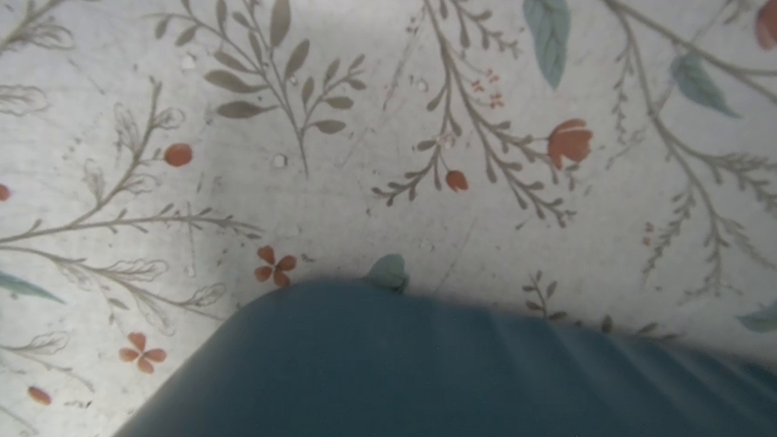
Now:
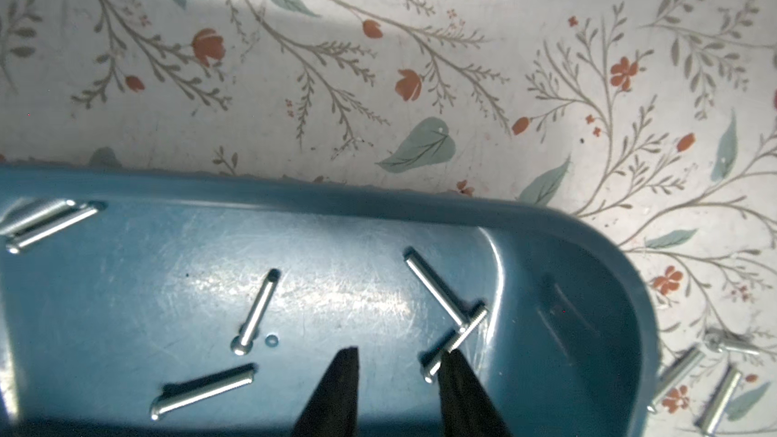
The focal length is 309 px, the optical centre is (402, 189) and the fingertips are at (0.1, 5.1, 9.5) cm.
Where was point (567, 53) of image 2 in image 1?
out of view
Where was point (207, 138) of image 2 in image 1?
[525, 259]
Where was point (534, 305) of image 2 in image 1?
out of view
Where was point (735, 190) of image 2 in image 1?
out of view
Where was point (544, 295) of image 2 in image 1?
out of view
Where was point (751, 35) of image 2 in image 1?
out of view
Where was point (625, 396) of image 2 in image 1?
out of view
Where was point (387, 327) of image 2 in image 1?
out of view
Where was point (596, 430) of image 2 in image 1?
out of view
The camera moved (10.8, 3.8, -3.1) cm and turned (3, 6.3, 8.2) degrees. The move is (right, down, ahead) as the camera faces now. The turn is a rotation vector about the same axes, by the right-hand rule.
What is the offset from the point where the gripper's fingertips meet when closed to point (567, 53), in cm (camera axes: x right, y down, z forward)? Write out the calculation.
Match in image 1: out of view, so can't triangulate
Estimated depth ≈ 13.6 cm
Right of the camera ≈ 7.3 cm
Down from the camera ≈ -5.6 cm
From the fingertips = (right, down, depth) − fingertips = (7.3, -5.6, 13.6) − (0.1, 5.1, 9.5) = (7.2, -10.7, 4.1) cm
If I closed now, would that point be between the fingertips? no
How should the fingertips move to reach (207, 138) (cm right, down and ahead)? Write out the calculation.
Match in image 1: (525, 259)
Lens distortion: small
Without the rotation = (525, 259) rotated by (-3, -6.3, -8.2) degrees = (498, 258)
Shift in x = 498 − 207 = 291 px
Pixels from centre = 498 − 402 = 96 px
Depth = (focal length × move right − pixels from centre × move ahead) / shift = (309 × 10.8 − 96 × (-3.1)) / 291 = (3337.2 − (-297.6)) / 291 = 3634.8 / 291 = 12.5 cm
Right of the camera ≈ -7.9 cm
Down from the camera ≈ -1.9 cm
From the fingertips = (right, down, depth) − fingertips = (-7.9, -1.9, 12.5) − (0.1, 5.1, 9.5) = (-8.0, -7.0, 3.0) cm
If I closed now, would that point be between the fingertips? no
